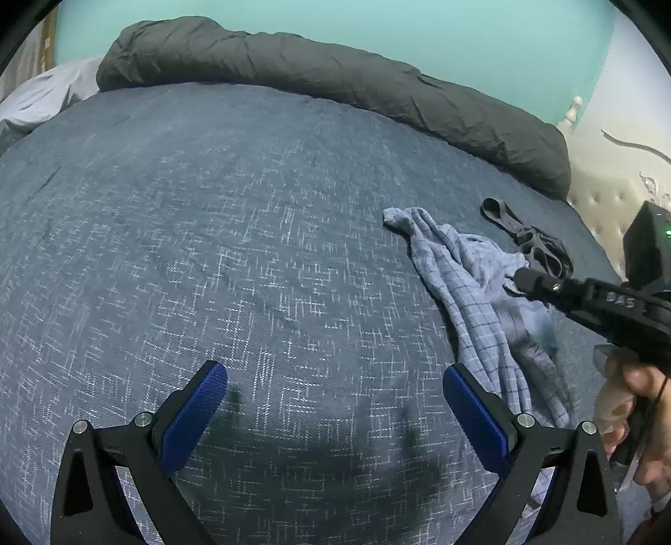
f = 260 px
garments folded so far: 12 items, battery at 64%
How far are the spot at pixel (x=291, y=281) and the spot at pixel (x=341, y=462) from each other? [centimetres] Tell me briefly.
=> Just about 13.1 cm.
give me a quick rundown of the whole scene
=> A bed with a blue-grey, line-patterned cover fills most of the view, with a dark grey duvet rolled up along the far side. A light checked garment lies crumpled on the right, near a small dark strappy item. Two black gripper fingers with blue pads are in front, and a hand holding a black device is at the right edge.
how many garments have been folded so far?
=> 12 items
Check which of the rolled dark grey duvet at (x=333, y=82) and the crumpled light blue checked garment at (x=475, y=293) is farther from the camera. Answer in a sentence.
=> The rolled dark grey duvet is further away.
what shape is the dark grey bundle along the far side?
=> It's a long, roughly cylindrical roll.
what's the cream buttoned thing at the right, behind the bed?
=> It looks like a tufted headboard.
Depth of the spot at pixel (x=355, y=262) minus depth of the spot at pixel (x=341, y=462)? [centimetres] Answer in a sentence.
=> It's 10.7 cm deeper.
